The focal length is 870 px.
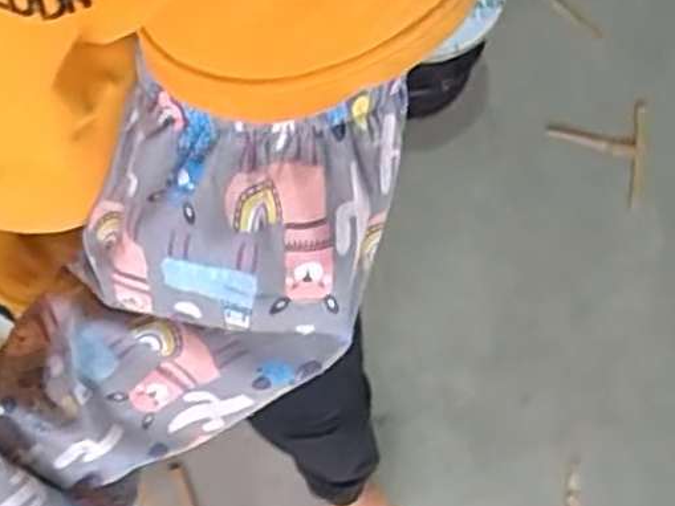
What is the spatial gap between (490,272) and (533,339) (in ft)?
0.383

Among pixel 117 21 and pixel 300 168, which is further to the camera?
pixel 300 168

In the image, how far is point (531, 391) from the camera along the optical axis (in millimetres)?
1277

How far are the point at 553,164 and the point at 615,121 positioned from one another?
0.441ft

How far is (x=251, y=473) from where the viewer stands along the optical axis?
1.212 metres

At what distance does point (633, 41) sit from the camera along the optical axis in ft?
4.840

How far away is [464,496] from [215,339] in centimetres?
96.7

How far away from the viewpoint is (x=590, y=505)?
4.051 ft

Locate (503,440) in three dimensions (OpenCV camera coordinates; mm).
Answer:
(230, 265, 1251)

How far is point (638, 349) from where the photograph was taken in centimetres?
130.7

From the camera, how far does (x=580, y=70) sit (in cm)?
144.8

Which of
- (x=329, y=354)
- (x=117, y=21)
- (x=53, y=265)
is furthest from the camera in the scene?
(x=53, y=265)

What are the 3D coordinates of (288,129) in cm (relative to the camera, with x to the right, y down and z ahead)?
(-1.6, -3.8, 26.8)

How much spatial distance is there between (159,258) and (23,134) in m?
0.061

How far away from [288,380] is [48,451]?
108mm

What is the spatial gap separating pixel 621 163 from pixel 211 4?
1.271 meters

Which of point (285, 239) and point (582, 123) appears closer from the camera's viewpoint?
point (285, 239)

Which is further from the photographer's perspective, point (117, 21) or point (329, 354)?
point (329, 354)

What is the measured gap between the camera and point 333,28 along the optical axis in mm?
235

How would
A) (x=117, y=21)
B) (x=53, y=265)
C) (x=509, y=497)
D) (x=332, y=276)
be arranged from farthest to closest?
1. (x=509, y=497)
2. (x=53, y=265)
3. (x=332, y=276)
4. (x=117, y=21)

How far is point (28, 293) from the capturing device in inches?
18.86

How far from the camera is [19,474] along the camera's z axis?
13.40 inches

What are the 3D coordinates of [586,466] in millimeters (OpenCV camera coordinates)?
(344, 299, 1247)
